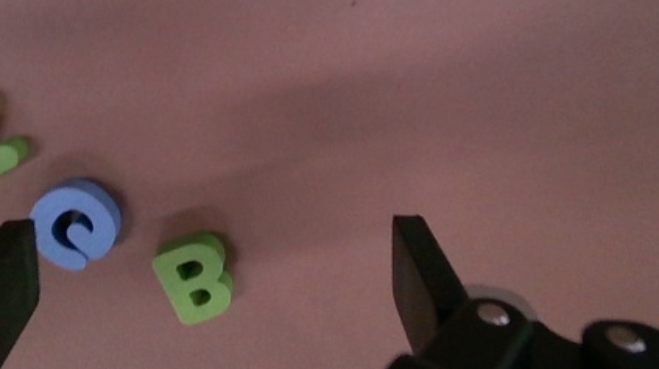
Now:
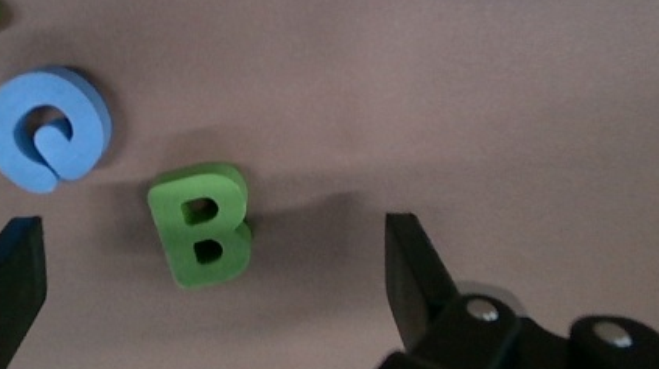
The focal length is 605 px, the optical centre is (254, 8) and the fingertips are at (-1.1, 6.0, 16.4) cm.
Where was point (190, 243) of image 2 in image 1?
[187, 293]
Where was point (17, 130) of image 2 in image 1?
[54, 228]
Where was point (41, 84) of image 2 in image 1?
[66, 196]
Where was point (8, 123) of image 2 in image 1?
[47, 225]
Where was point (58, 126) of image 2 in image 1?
[82, 223]
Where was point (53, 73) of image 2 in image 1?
[74, 187]
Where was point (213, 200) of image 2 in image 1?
[198, 261]
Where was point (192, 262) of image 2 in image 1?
[190, 305]
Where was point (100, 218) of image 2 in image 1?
[120, 281]
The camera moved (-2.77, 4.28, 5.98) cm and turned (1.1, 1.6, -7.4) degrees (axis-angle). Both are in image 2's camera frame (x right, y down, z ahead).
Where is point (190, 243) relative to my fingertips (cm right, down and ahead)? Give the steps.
Match in image 1: (187, 293)
Lens distortion: small
Corrected for the turn = (187, 293) rotated by (-1.1, -1.6, 7.4) degrees = (132, 296)
Disparity in x = 132 − 190 = -58 px
Pixels from centre = 132 − 254 = -122 px
Depth = (focal length × move right − pixels from centre × move ahead) / disparity = (605 × (-2.77) − (-122) × 5.98) / (-58) = (-1675.85 − (-729.56)) / (-58) = -946.29 / (-58) = 16.3 cm
Right of the camera = (x − centre x) × depth / focal length = (190 − 254) × 16.3 / 605 = -1.7 cm
Down from the camera = (y − centre y) × depth / focal length = (243 − 8) × 16.3 / 605 = 6.3 cm
Offset = (right, down, depth) − fingertips = (-1.7, 6.3, 16.3) − (-1.1, 6.0, 16.4) = (-0.6, 0.3, -0.1) cm
Between the fingers? yes
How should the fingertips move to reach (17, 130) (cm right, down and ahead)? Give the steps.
Match in image 1: (54, 228)
Lens distortion: small
Corrected for the turn = (54, 228) rotated by (-1.1, -1.6, 7.4) degrees = (6, 214)
Disparity in y = 214 − 130 = 84 px
Pixels from centre = 214 − 8 = 206 px
Depth = (focal length × move down − pixels from centre × move ahead) / disparity = (605 × 4.28 − 206 × 5.98) / 84 = (2589.4 − 1231.88) / 84 = 1357.52 / 84 = 16.2 cm
Right of the camera = (x − centre x) × depth / focal length = (17 − 254) × 16.2 / 605 = -6.3 cm
Down from the camera = (y − centre y) × depth / focal length = (130 − 8) × 16.2 / 605 = 3.3 cm
Offset = (right, down, depth) − fingertips = (-6.3, 3.3, 16.2) − (-1.1, 6.0, 16.4) = (-5.2, -2.7, -0.2) cm
Between the fingers? no
